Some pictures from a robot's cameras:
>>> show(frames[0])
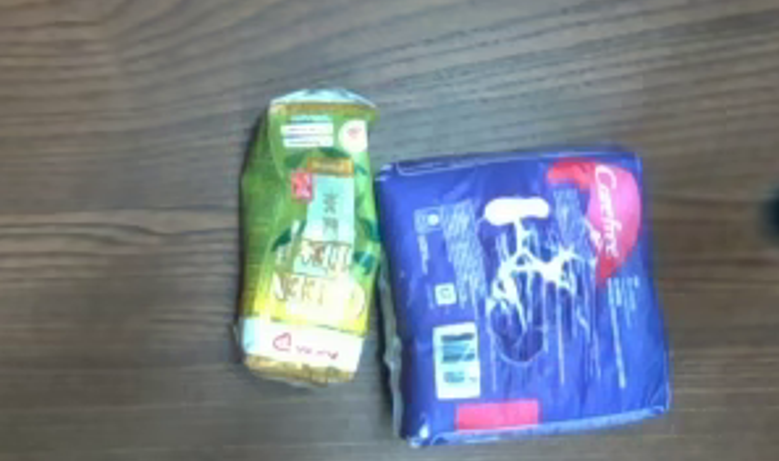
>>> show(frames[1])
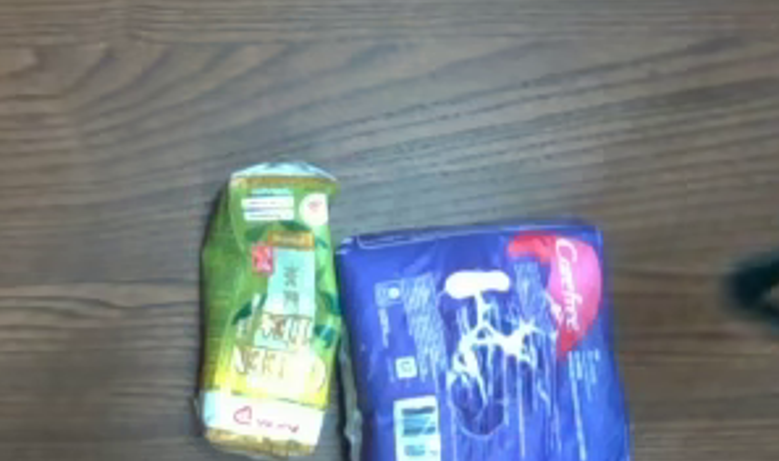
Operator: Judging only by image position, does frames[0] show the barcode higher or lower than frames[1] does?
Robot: higher
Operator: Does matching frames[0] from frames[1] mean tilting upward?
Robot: no
